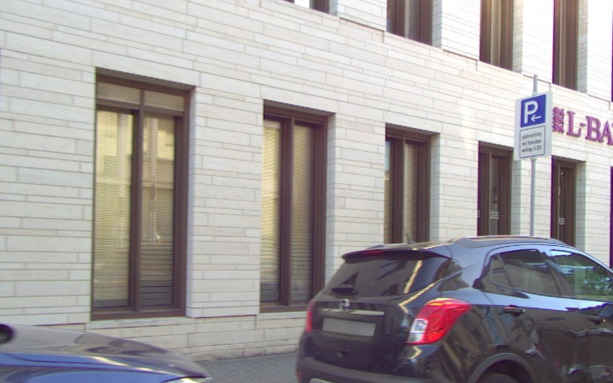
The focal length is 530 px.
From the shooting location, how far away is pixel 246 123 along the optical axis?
761 cm

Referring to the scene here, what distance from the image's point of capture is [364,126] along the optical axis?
351 inches

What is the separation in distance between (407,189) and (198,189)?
4649mm

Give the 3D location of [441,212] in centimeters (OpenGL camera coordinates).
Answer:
(245, -38, -990)

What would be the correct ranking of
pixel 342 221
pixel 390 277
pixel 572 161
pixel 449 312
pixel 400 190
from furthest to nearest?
pixel 572 161 → pixel 400 190 → pixel 342 221 → pixel 390 277 → pixel 449 312

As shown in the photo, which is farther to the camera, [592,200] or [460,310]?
[592,200]

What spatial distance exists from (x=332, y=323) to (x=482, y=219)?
7759 millimetres

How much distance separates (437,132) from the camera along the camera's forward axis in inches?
393

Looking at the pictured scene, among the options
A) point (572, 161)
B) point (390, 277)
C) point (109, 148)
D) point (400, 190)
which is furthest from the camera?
point (572, 161)

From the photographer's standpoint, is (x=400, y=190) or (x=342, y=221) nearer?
(x=342, y=221)

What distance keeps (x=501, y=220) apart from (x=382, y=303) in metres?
8.30

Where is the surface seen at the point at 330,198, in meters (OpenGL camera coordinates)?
(0.36, -0.12, -8.42)

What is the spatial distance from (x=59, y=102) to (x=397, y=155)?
5833 millimetres

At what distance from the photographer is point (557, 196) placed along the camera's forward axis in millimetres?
13046

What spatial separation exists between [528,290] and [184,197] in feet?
14.9

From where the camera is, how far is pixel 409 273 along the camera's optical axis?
3.76m

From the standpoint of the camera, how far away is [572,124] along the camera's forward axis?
1262cm

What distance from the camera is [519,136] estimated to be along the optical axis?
8.37 metres

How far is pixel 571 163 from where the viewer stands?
12842 mm

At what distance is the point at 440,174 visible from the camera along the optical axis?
32.6ft

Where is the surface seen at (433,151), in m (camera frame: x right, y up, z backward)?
(2.29, 0.67, -10.00)

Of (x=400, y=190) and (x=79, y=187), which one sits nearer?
(x=79, y=187)

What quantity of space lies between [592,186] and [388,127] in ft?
20.8
